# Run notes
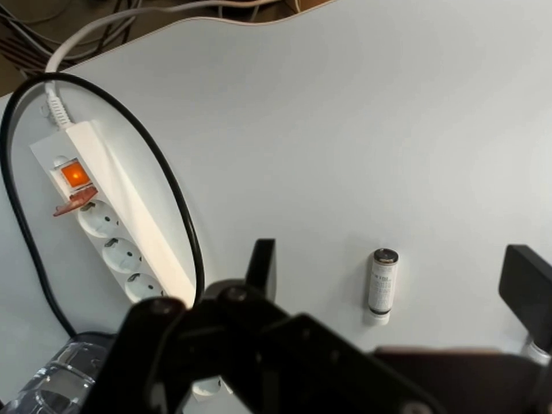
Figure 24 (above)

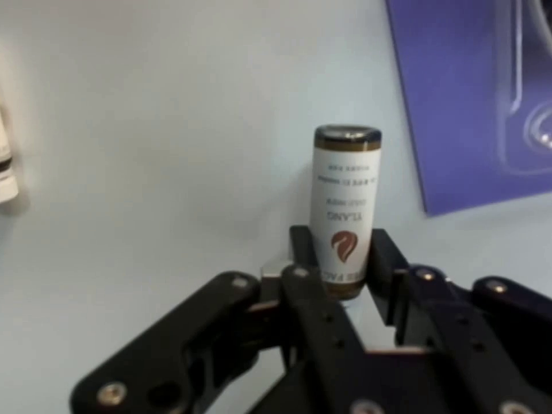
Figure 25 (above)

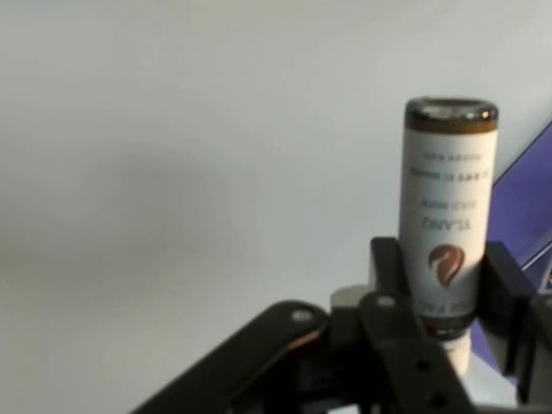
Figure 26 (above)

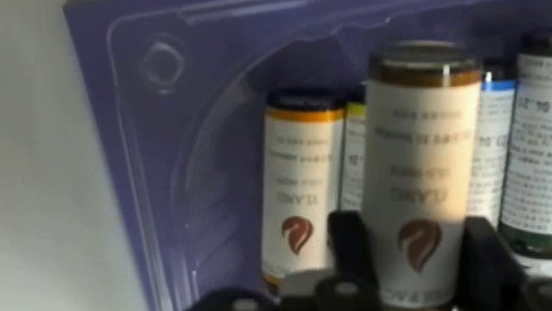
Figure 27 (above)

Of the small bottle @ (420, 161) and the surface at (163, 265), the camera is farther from the surface at (163, 265).
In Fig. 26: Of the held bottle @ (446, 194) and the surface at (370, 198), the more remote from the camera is the surface at (370, 198).
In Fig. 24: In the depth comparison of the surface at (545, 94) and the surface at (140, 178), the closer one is the surface at (545, 94).
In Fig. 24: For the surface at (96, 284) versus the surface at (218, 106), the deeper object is the surface at (96, 284).
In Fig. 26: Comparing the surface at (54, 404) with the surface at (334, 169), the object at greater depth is the surface at (54, 404).
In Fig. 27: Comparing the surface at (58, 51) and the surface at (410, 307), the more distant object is the surface at (58, 51).
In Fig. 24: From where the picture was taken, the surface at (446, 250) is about 39.8 centimeters away.
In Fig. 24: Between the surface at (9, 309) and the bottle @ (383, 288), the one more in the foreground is the bottle @ (383, 288).
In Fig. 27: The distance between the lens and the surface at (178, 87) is 23.7 centimeters.
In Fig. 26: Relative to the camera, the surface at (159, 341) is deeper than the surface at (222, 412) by 27.5 centimeters.
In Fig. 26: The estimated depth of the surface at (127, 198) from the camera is 34.7 centimeters.
